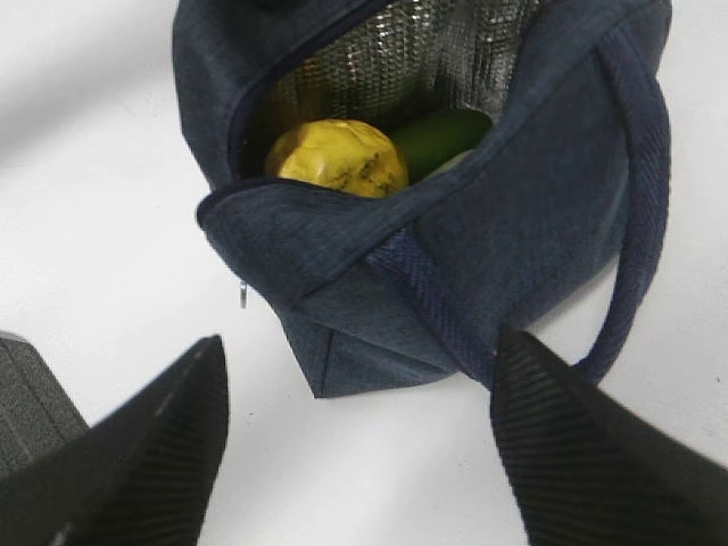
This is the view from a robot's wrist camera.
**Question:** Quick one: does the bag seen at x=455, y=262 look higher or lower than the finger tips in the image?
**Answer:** Higher.

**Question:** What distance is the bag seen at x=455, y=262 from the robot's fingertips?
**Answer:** 8.1 centimeters.

